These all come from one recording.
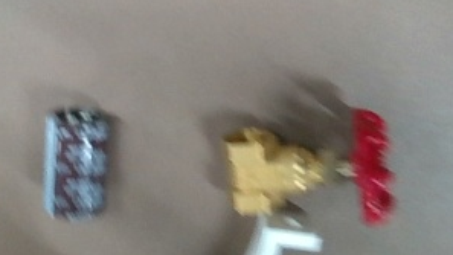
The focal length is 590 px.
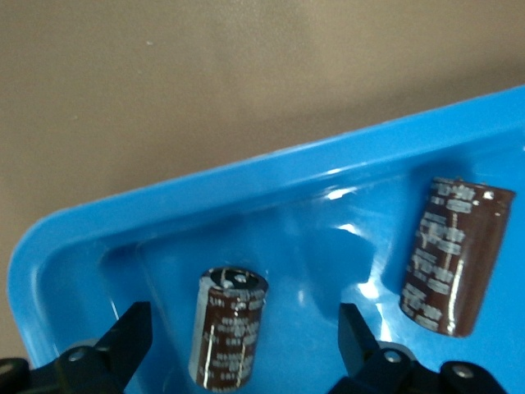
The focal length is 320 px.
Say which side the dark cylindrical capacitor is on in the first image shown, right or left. left
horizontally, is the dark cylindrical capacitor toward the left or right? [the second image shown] right
